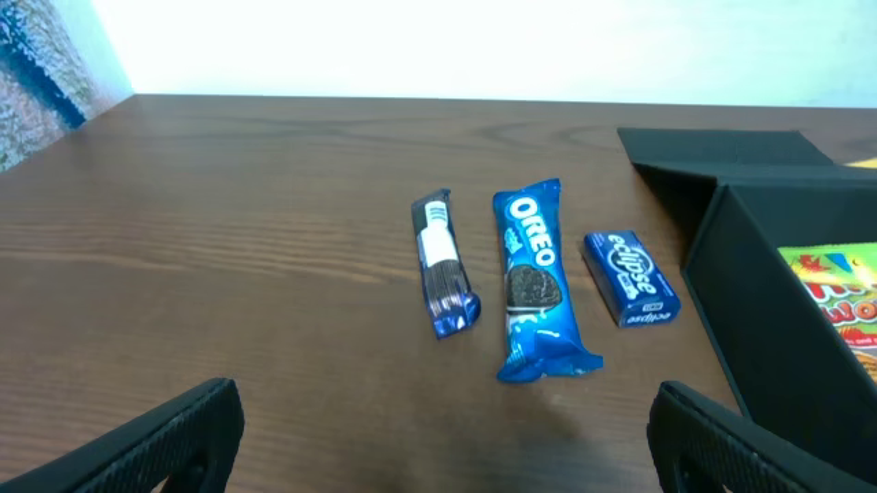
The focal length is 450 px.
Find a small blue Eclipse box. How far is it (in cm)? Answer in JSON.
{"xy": [635, 288], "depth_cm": 29.3}
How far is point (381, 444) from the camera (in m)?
0.242
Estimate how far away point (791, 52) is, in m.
0.533
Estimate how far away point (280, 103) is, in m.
0.603
